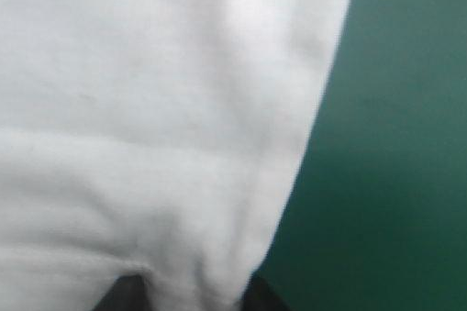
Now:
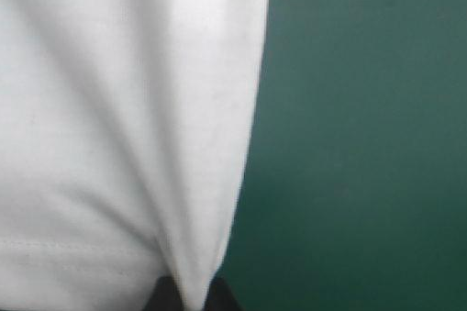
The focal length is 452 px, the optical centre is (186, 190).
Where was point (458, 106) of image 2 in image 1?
out of view
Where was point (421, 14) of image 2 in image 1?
out of view
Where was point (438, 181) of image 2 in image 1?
out of view
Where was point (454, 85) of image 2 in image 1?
out of view
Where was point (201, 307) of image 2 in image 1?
on the gripper
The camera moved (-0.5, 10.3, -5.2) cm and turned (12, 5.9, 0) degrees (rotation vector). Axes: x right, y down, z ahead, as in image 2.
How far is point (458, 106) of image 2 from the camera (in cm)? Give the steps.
Same point in image 1: out of view, so can't triangulate
Depth ≈ 17.7 cm
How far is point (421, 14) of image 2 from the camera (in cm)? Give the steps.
Same point in image 1: out of view, so can't triangulate
Depth ≈ 17.0 cm
